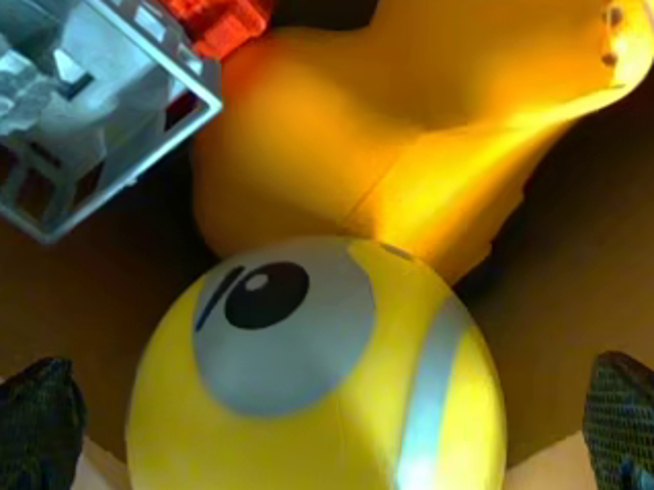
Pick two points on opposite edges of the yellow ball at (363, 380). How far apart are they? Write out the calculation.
Physical size ≈ 5.4 cm
Edges: (136, 380), (497, 380)
Apparent size = 497 - 136 = 361 px
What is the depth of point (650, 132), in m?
0.153
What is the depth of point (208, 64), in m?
0.097
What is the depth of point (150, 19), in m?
0.092
